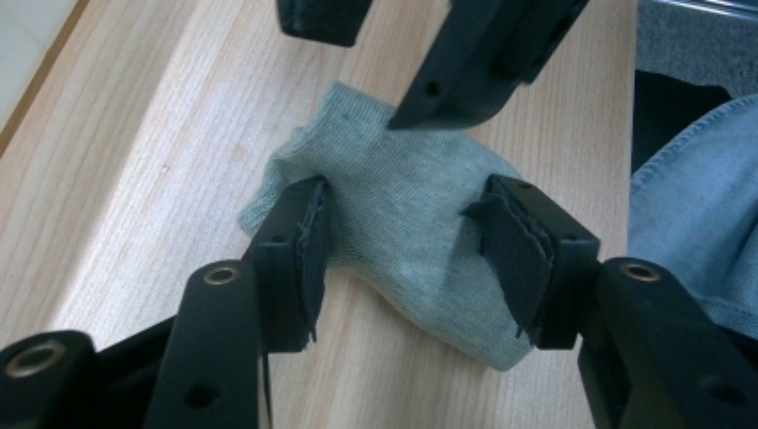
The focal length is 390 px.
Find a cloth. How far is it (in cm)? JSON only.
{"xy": [406, 176], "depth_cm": 10.6}
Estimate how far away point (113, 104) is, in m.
0.14
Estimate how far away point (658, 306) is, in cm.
6.0
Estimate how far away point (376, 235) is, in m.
0.10
